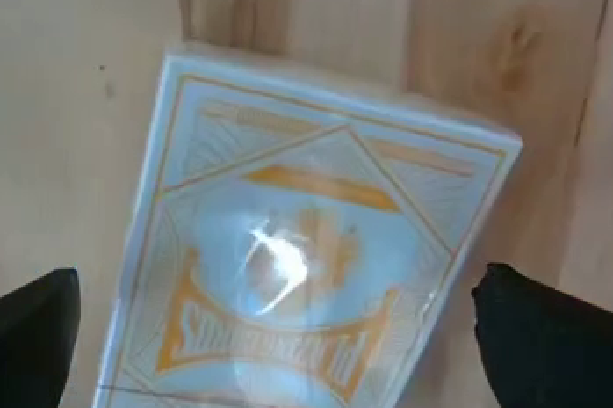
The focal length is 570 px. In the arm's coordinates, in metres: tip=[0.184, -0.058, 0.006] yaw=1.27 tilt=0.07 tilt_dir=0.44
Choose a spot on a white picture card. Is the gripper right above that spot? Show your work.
White picture card: at (297, 273)
Where the gripper would land: (274, 286)
Offset right in the image ≈ 0.004 m
Offset up in the image ≈ 0.003 m
Image right, in the arm's axes = (cos(yaw), sin(yaw)) = (cos(1.27), sin(1.27)) = (0.296, 0.955)
Image up, in the arm's axes = (-sin(yaw), cos(yaw)) = (-0.955, 0.296)
Move = offset right × image right + offset up × image up = 0.004 × (0.296, 0.955) + 0.003 × (-0.955, 0.296) = (-0.002, 0.005) m
Goal = tip + move = (0.184, -0.058) + (-0.002, 0.005) = (0.182, -0.053) m
Length of the move = √((-0.002)² + 0.005²) = 0.005 m
Lined up (within 0.02 m)? 0.005 < 0.02, so yes
